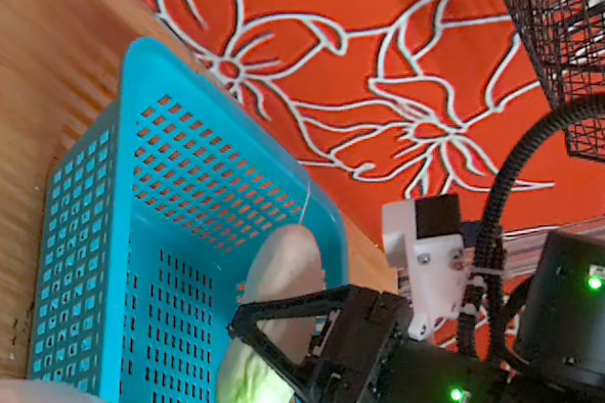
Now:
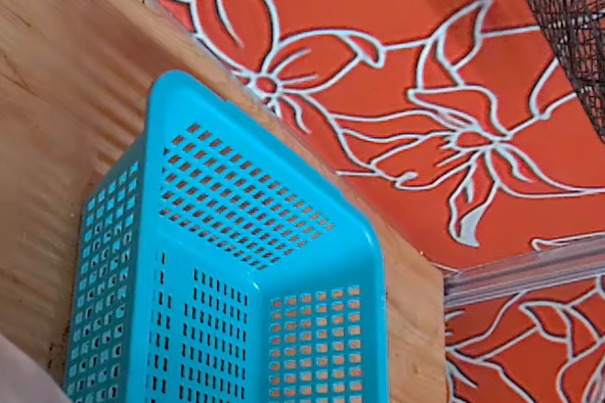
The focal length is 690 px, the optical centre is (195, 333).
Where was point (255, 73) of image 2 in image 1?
[218, 56]
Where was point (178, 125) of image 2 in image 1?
[150, 95]
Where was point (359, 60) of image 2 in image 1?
[322, 47]
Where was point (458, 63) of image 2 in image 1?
[418, 53]
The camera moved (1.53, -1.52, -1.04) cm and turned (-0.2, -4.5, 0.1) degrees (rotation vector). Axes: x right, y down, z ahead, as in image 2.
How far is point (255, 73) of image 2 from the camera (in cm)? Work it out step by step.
Match in image 1: (218, 56)
Lens distortion: small, but non-square pixels can throw off triangulation
Estimated depth ≈ 66.6 cm
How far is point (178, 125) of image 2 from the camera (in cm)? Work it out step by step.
Match in image 1: (150, 95)
Lens distortion: small, but non-square pixels can throw off triangulation
Estimated depth ≈ 43.1 cm
